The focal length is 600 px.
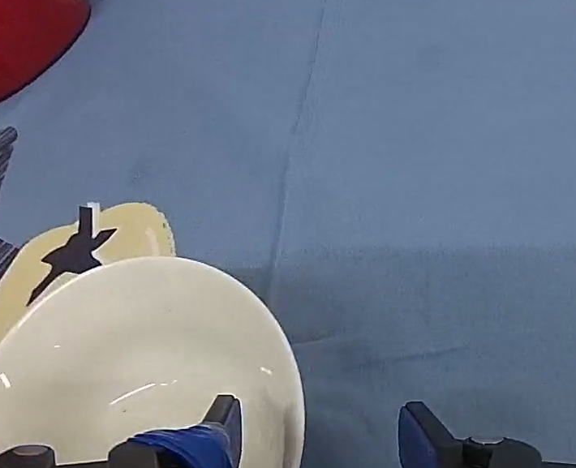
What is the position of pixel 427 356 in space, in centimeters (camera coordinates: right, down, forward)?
(4.7, 4.1, 19.6)

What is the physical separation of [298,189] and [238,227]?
0.030 metres

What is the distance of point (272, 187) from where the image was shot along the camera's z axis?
263 millimetres

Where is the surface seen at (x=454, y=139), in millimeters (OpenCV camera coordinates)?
(71, -41, 249)

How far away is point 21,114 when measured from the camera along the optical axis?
1.239 ft

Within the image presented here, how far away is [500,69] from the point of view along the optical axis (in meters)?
0.267

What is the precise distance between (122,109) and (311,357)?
202 mm

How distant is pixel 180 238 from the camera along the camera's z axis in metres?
0.262

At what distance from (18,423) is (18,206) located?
169 mm

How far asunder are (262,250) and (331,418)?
0.078m

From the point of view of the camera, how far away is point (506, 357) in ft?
0.615

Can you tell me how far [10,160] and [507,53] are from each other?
11.52 inches

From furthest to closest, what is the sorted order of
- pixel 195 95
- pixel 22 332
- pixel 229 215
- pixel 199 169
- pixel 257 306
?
1. pixel 195 95
2. pixel 199 169
3. pixel 229 215
4. pixel 22 332
5. pixel 257 306

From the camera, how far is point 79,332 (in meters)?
0.192

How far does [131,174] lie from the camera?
11.77 inches

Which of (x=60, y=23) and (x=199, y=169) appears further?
(x=60, y=23)

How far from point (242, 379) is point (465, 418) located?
0.235ft

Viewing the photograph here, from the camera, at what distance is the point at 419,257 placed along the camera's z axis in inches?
8.67

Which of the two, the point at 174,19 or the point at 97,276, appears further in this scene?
the point at 174,19

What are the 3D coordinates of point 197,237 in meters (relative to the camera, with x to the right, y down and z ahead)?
(-0.039, 0.001, 0.260)

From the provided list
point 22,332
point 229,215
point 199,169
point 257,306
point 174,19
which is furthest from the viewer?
point 174,19

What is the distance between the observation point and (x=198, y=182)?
0.279 m

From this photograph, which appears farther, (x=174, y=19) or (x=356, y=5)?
(x=174, y=19)
